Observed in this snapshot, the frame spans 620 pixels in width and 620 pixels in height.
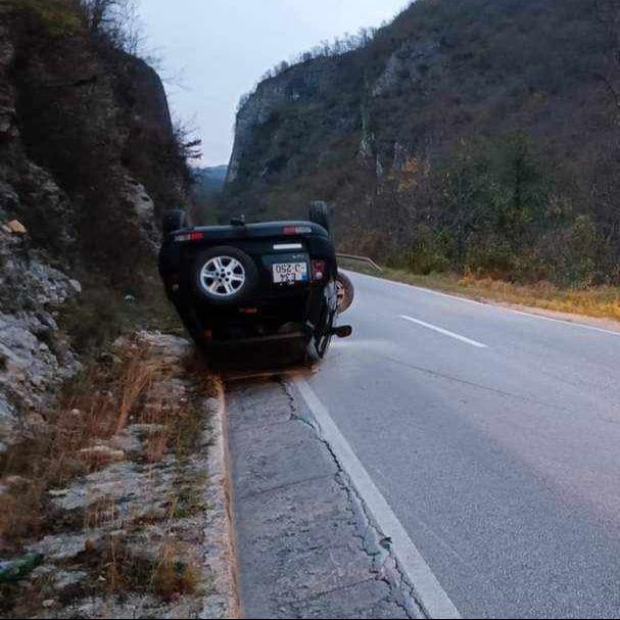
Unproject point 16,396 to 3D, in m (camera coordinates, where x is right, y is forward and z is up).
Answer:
(-2.31, 5.80, -0.68)

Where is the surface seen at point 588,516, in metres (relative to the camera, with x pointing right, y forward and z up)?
(1.55, 4.11, -1.15)

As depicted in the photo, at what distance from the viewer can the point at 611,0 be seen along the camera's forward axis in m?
24.2

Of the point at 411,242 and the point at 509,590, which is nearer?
the point at 509,590

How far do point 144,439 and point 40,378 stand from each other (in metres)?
1.33

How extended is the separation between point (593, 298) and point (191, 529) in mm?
14929

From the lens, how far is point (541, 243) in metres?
25.8

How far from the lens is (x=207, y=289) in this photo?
732 cm

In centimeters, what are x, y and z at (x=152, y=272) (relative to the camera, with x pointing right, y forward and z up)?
(-359, 1681, 86)

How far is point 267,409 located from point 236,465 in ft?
5.31

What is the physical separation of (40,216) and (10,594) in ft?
23.9

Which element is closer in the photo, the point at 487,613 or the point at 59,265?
the point at 487,613

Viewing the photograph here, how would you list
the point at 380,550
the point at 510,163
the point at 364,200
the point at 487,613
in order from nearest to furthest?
the point at 487,613 < the point at 380,550 < the point at 510,163 < the point at 364,200

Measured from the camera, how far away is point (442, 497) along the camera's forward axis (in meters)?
4.41

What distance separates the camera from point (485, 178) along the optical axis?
35.4m

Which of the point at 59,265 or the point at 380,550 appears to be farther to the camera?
the point at 59,265

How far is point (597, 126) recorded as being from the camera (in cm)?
5275

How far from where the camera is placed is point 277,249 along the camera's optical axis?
24.2 ft

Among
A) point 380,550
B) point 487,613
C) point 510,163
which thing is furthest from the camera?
point 510,163

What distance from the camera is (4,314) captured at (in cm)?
682

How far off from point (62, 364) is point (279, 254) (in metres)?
2.36

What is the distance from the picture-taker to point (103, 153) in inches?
549

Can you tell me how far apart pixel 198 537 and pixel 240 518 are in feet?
1.47
